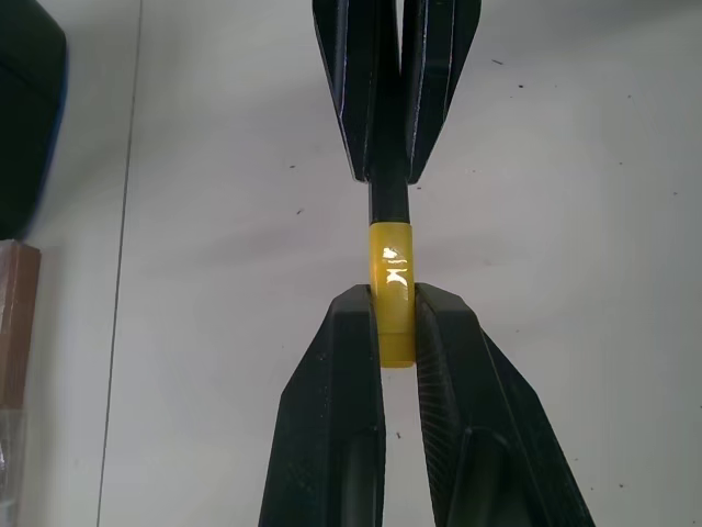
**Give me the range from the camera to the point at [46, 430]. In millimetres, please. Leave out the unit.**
214

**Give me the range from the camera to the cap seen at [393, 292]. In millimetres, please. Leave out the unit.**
96

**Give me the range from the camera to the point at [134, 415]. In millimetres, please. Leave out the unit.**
204

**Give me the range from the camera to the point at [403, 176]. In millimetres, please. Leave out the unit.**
106

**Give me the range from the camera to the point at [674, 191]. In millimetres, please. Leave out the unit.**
172

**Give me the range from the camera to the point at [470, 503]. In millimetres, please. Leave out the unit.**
64

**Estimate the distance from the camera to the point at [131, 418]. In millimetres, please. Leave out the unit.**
204

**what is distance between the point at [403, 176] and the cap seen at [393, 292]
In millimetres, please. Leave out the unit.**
30

